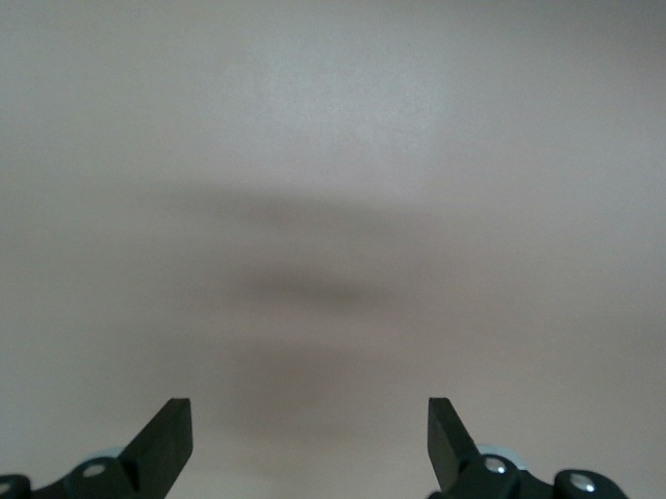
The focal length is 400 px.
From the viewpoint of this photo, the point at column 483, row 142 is 39.0 cm away.
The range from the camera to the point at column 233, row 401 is 46.3 cm.
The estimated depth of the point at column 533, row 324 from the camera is 44.5 cm.
